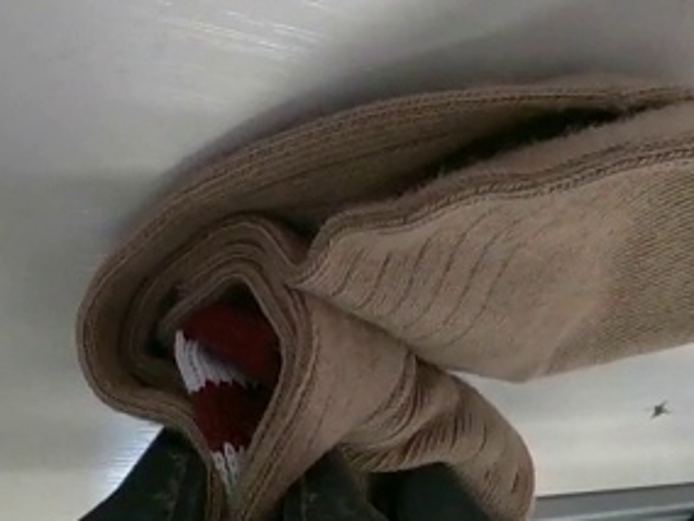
1. Find the depth of point (646, 216).
1) 0.117 meters
2) 0.220 meters
1) 0.117 meters
2. I want to know how far point (216, 478) is from the camera.
1) 0.067 meters
2) 0.184 meters
3) 0.111 meters
3) 0.111 meters
3. Measure how far point (646, 216) and point (614, 497) are from each other.
1) 0.283 meters
2) 0.521 meters
1) 0.283 meters
4. how far is point (216, 478) from point (580, 67) in real life
1) 0.114 meters
2) 0.067 meters
3) 0.040 meters
2) 0.067 meters
5. Let me know the depth of point (467, 238).
1) 0.214 meters
2) 0.798 meters
3) 0.111 meters
4) 0.414 meters
3) 0.111 meters
6. Who's farther from the camera here, point (289, 431) or point (614, 497)?
1) point (289, 431)
2) point (614, 497)
2) point (614, 497)
7. how far away is point (138, 375) from the camera in this shot
1) 0.135 meters
2) 0.221 meters
1) 0.135 meters
8. Any idea how far point (467, 238) is from point (138, 375)?
1) 0.093 meters
2) 0.053 meters
2) 0.053 meters
